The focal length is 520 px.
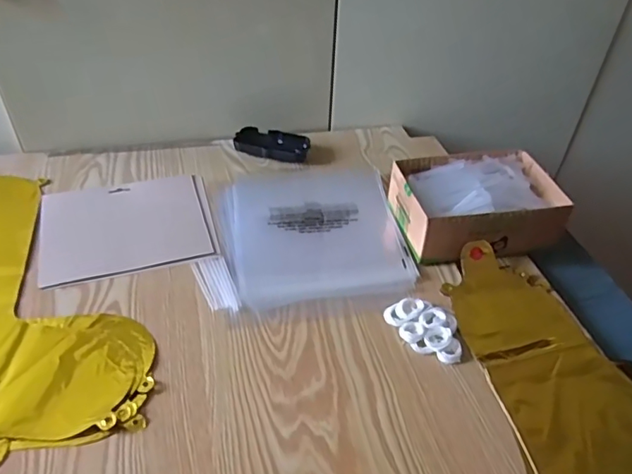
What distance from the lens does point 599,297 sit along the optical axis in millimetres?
637

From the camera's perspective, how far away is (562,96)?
96.9 centimetres

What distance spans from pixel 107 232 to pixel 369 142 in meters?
0.425

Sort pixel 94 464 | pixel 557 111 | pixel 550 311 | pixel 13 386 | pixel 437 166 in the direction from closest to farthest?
pixel 94 464, pixel 13 386, pixel 550 311, pixel 437 166, pixel 557 111

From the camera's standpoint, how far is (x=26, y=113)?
731mm

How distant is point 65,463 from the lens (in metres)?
0.436

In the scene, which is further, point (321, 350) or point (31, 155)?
point (31, 155)

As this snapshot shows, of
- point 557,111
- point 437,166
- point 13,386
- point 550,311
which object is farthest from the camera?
point 557,111

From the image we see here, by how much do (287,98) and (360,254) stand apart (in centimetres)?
29.7

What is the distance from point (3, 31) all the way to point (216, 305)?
0.456 meters

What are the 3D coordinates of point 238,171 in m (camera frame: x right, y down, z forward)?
(-0.112, -0.094, 0.757)

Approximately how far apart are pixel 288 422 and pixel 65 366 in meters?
0.221

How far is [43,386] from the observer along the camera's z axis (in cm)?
48.3

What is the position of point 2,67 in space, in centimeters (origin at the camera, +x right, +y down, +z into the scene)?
(-41.4, -22.4, 69.2)

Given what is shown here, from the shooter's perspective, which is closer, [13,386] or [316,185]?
[13,386]

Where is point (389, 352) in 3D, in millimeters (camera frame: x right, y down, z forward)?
(74, 117, 532)

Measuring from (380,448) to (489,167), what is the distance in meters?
0.375

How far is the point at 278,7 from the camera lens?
733 millimetres

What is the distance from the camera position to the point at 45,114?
0.740 metres

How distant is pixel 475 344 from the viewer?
546 millimetres

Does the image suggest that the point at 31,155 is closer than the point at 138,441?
No

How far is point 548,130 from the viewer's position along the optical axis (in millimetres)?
1013

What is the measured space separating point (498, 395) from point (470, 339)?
0.068 meters
